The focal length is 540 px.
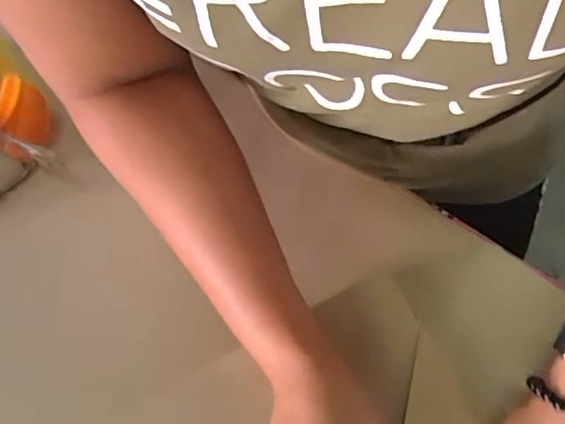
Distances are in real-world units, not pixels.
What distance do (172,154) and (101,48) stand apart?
69 mm

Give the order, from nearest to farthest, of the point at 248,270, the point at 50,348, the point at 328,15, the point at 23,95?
the point at 328,15, the point at 248,270, the point at 23,95, the point at 50,348

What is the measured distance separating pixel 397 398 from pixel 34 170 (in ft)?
1.078

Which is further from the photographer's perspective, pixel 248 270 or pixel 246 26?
pixel 248 270

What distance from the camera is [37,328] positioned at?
0.460m

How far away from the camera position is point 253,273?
12.19 inches

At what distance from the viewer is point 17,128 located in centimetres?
43.0

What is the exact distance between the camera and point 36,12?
29.9 cm

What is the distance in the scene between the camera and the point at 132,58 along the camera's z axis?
33.6 cm

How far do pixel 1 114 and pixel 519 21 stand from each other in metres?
0.355

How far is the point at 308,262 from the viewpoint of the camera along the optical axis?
414 millimetres

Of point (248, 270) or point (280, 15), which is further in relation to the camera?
point (248, 270)

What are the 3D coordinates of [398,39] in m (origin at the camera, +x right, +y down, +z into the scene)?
(0.049, -0.071, 0.224)

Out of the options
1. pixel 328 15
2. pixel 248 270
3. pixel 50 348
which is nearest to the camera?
pixel 328 15

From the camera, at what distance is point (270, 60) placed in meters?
0.259

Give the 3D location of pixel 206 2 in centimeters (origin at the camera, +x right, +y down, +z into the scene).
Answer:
(-3.0, -8.6, 23.5)

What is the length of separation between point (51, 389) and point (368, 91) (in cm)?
37.3

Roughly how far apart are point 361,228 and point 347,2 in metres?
0.219

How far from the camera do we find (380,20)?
220mm

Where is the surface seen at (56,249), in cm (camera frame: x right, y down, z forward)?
(-18.2, 3.3, 46.9)

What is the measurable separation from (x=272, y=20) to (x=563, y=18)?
0.117 metres

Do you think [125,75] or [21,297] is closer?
[125,75]

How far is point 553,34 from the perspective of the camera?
8.10 inches
